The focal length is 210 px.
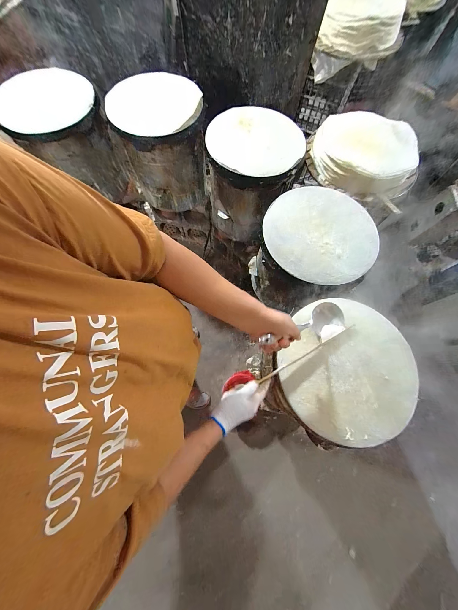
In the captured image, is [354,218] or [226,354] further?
[226,354]

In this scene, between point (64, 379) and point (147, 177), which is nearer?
point (64, 379)

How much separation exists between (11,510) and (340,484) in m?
1.30

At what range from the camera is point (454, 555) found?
30.17 inches

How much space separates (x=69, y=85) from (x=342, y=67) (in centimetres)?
105.8

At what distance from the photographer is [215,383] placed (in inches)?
49.88

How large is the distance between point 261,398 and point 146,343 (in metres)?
0.34

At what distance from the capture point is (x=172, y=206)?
3.573 feet

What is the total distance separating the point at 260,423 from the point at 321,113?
1.62 meters

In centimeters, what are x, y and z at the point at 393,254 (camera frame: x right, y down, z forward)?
(99.3, -30.4, 127.9)

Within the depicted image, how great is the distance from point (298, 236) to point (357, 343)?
343 mm

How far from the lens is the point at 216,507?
1030 millimetres

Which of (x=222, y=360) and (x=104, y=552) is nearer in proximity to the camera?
(x=104, y=552)

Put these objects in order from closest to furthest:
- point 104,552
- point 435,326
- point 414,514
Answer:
point 104,552 → point 414,514 → point 435,326

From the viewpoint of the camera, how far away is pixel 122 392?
22.9cm

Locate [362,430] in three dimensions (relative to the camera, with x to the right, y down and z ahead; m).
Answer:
(0.310, 0.293, 0.494)

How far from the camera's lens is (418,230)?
1.14m

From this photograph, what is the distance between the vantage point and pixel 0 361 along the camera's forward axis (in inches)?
5.42

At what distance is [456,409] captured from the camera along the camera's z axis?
0.97 metres

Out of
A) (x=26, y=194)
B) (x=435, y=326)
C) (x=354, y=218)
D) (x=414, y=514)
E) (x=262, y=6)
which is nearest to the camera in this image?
(x=26, y=194)

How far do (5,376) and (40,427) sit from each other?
0.143 feet

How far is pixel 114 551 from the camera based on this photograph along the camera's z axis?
0.854 ft

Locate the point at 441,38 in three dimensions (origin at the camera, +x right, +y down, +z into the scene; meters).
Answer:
(0.844, -1.058, 0.841)
